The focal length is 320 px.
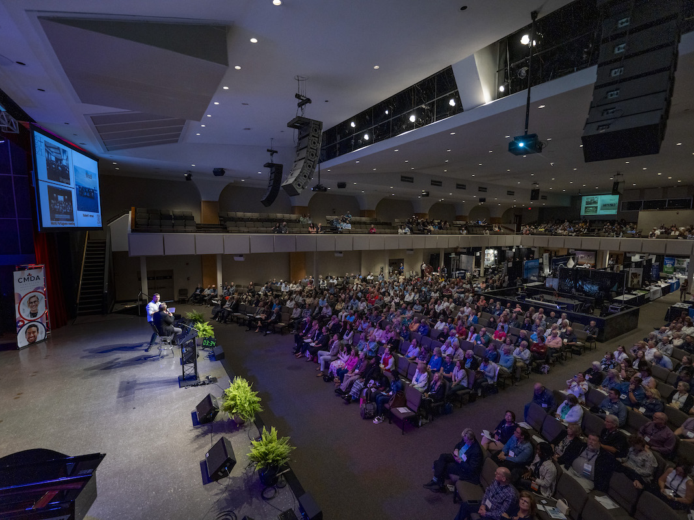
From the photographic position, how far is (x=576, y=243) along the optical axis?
21.6m

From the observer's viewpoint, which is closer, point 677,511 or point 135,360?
point 677,511

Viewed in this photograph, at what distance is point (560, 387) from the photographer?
7.19m

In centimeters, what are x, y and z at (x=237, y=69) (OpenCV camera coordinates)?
(-234, -411, 691)

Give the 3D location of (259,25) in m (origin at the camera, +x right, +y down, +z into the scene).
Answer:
(-1.44, -3.87, 5.27)

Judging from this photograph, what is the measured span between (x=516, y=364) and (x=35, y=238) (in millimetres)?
13663

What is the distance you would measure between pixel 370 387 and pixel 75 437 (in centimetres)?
493

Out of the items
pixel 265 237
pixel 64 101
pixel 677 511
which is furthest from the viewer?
pixel 265 237

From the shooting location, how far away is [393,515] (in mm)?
3950

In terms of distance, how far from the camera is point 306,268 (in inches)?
838

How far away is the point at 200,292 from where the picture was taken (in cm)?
1677

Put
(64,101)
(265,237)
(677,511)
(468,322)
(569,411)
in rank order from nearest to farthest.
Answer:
(677,511), (569,411), (64,101), (468,322), (265,237)

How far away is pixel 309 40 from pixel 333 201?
17409 millimetres

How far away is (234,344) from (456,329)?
6.87m

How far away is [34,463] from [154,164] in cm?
1375

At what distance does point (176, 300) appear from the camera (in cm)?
1757

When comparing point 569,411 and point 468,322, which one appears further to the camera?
point 468,322

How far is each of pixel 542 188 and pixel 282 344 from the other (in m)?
23.6

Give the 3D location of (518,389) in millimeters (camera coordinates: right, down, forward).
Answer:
(3943, 2975, 7183)

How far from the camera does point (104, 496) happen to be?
13.2 feet

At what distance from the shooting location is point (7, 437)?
5054 millimetres

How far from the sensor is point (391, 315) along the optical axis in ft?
33.9

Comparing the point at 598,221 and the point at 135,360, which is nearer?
the point at 135,360
